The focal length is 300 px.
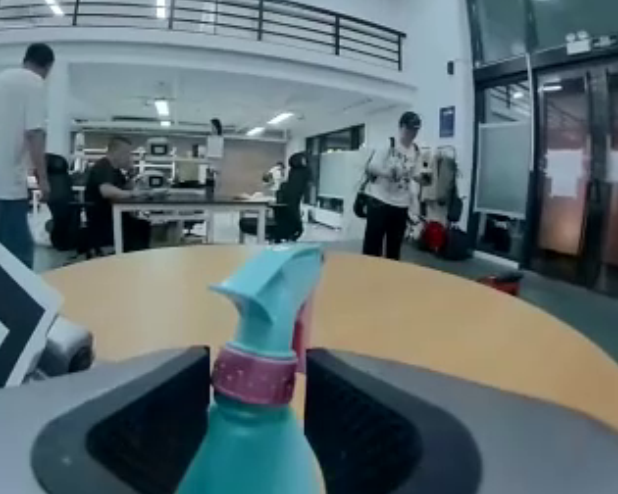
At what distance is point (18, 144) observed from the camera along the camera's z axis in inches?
35.98

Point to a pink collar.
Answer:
[257, 379]

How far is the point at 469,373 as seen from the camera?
0.343m

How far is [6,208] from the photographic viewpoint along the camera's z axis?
94.4cm

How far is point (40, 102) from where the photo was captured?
93.9 centimetres

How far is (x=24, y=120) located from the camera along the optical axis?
0.903 meters

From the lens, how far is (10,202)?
0.955 m

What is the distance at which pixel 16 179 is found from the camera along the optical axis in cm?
94.8
